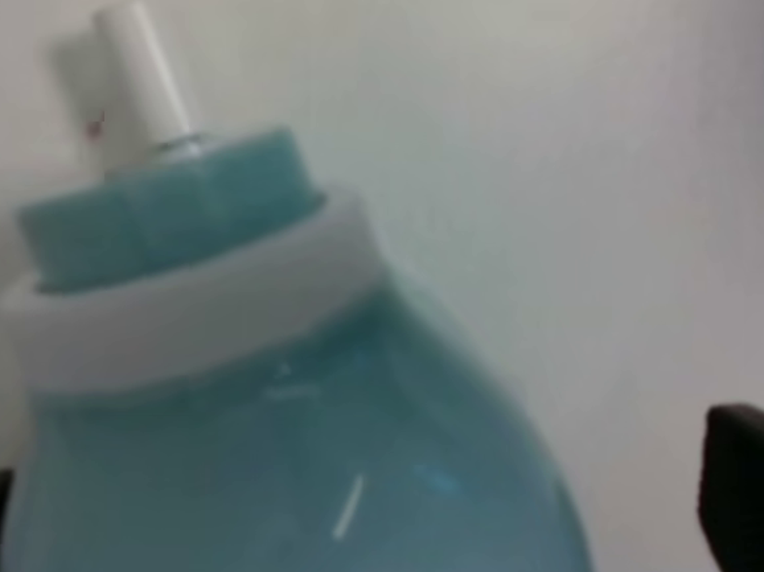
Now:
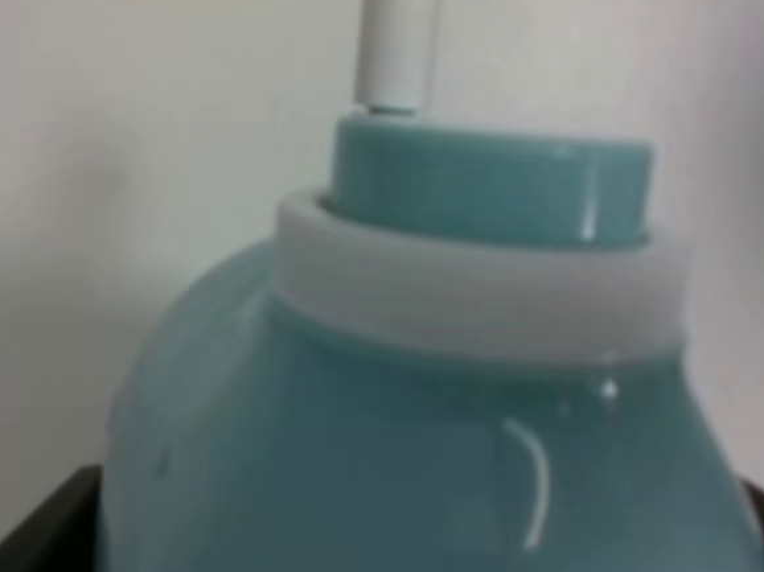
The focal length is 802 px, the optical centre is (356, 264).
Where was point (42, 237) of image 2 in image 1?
out of view
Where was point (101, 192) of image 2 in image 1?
out of view
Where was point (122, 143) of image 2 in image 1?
out of view
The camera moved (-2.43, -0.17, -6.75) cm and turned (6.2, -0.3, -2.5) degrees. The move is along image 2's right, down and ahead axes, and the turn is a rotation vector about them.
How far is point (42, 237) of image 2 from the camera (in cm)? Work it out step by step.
Same point in image 1: out of view, so can't triangulate
Estimated depth ≈ 16.1 cm
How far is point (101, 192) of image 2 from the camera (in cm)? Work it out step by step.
Same point in image 1: out of view, so can't triangulate
Estimated depth ≈ 16.2 cm
